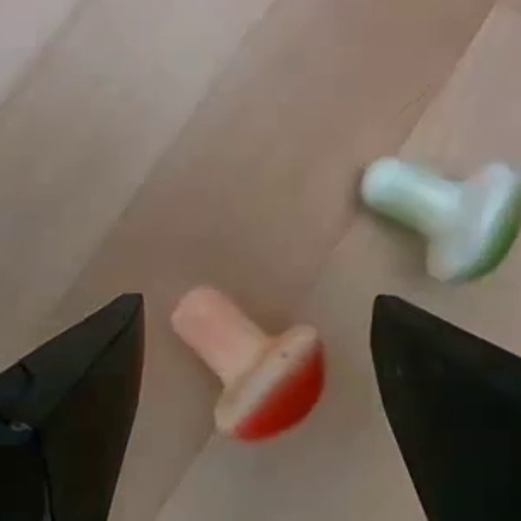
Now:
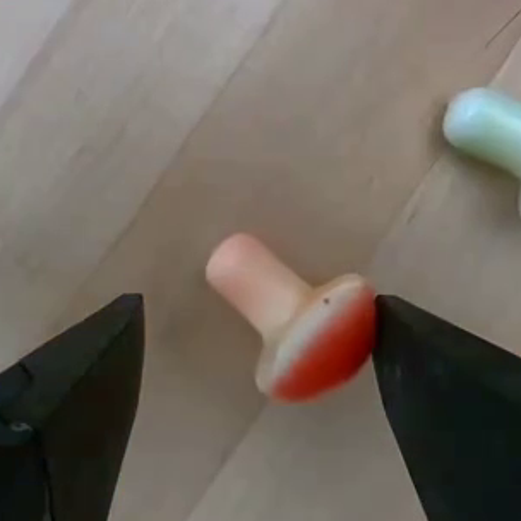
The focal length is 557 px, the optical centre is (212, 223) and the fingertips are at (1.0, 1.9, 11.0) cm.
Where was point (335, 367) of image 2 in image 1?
[289, 412]
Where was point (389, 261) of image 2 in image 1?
[320, 309]
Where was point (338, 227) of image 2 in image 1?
[272, 279]
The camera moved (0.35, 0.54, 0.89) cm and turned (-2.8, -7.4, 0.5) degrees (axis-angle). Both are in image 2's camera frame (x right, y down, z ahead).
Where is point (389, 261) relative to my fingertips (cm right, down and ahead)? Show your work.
Same point in image 1: (320, 309)
Lens distortion: small
Without the rotation = (320, 309) rotated by (2.8, 7.4, -0.5) degrees = (397, 282)
Parallax in y = 282 - 261 = 21 px
Pixels from centre = 282 - 223 = 59 px
Depth = (focal length * move down - pixels from centre * move ahead) / parallax = (557 * 0.54 - 59 * 0.89) / 21 = (300.78 - 52.51) / 21 = 248.27 / 21 = 11.8 cm
Right of the camera = (x - centre x) * depth / focal length = (389 - 212) * 11.8 / 557 = 3.7 cm
Down from the camera = (y - centre y) * depth / focal length = (261 - 223) * 11.8 / 557 = 0.8 cm
From the fingertips = (right, down, depth) - fingertips = (3.7, 0.8, 11.8) - (1.0, 1.9, 11.0) = (2.7, -1.1, 0.8) cm
Between the fingers? maybe
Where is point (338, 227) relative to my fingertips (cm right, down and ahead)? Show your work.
Same point in image 1: (272, 279)
Lens distortion: small
Without the rotation = (272, 279) rotated by (2.8, 7.4, -0.5) degrees = (346, 252)
Parallax in y = 252 - 227 = 25 px
Pixels from centre = 252 - 223 = 29 px
Depth = (focal length * move down - pixels from centre * move ahead) / parallax = (557 * 0.54 - 29 * 0.89) / 25 = (300.78 - 25.81) / 25 = 274.97 / 25 = 11.0 cm
Right of the camera = (x - centre x) * depth / focal length = (338 - 212) * 11.0 / 557 = 2.5 cm
Down from the camera = (y - centre y) * depth / focal length = (227 - 223) * 11.0 / 557 = 0.1 cm
From the fingertips = (right, down, depth) - fingertips = (2.5, 0.1, 11.0) - (1.0, 1.9, 11.0) = (1.5, -1.8, 0.0) cm
Between the fingers? maybe
